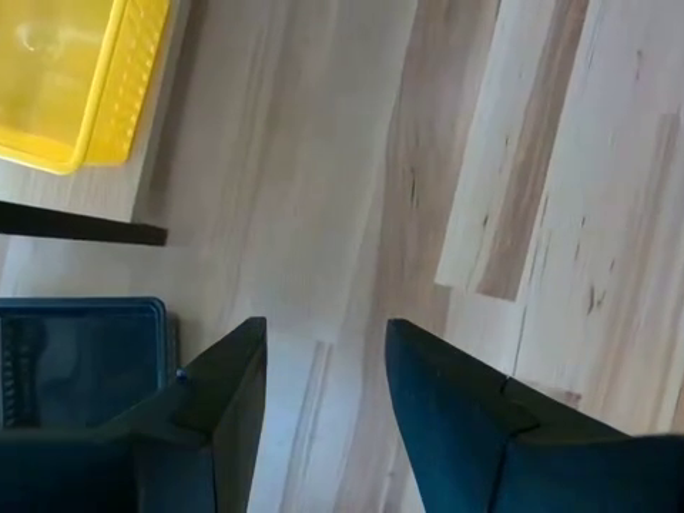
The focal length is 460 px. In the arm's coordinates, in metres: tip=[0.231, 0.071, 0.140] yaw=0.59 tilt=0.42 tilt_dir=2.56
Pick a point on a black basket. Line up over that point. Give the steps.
Black basket: at (14, 362)
Where the gripper would land: (359, 304)
Error right in the image ≈ -0.223 m
Error up in the image ≈ -0.038 m
Image right, in the arm's axes = (cos(yaw), sin(yaw)) = (cos(0.59), sin(0.59)) = (0.831, 0.556)
Image up, in the arm's axes = (-sin(yaw), cos(yaw)) = (-0.556, 0.831)
Move = error right · image right + error up · image up = -0.223 · (0.831, 0.556) + (-0.038) · (-0.556, 0.831) = (-0.164, -0.156) m
Target = tip + move = (0.231, 0.071) + (-0.164, -0.156) = (0.067, -0.085) m
Distance to move = √((-0.164)² + (-0.156)²) = 0.226 m
Already lined up (within 0.02 m)? 0.226 ≥ 0.02, so no
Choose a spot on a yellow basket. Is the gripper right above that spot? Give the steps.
Yellow basket: at (12, 77)
Where the gripper would land: (359, 304)
Error right in the image ≈ -0.190 m
Error up in the image ≈ 0.130 m
Image right, in the arm's axes = (cos(yaw), sin(yaw)) = (cos(0.59), sin(0.59)) = (0.831, 0.556)
Image up, in the arm's axes = (-sin(yaw), cos(yaw)) = (-0.556, 0.831)
Move = error right · image right + error up · image up = -0.190 · (0.831, 0.556) + 0.130 · (-0.556, 0.831) = (-0.230, 0.002) m
Target = tip + move = (0.231, 0.071) + (-0.230, 0.002) = (0.001, 0.073) m
Distance to move = √((-0.230)² + 0.002²) = 0.230 m
Lined up (within 0.02 m)? 0.230 ≥ 0.02, so no
